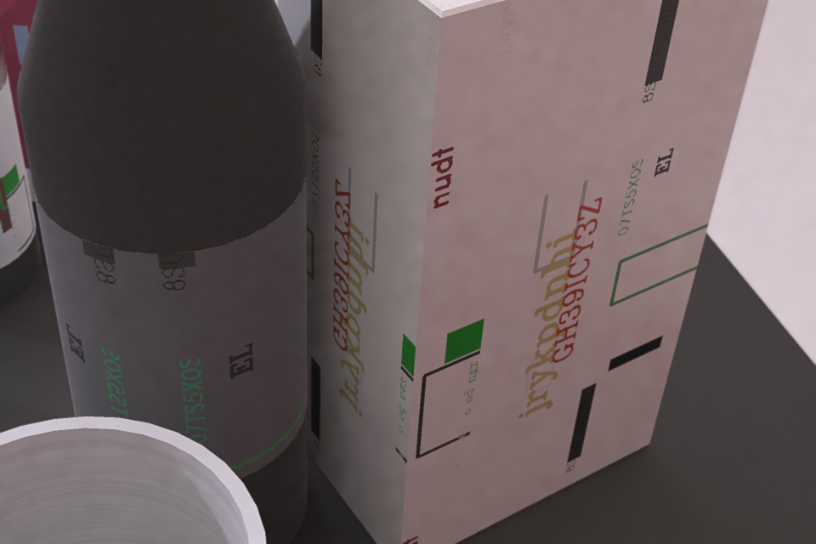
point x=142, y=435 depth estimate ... 23.1cm
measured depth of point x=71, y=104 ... 23.3cm
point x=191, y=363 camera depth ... 27.0cm
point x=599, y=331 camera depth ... 31.5cm
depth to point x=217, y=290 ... 25.9cm
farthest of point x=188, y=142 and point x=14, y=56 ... Point x=14, y=56
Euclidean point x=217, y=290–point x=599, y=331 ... 10.7cm
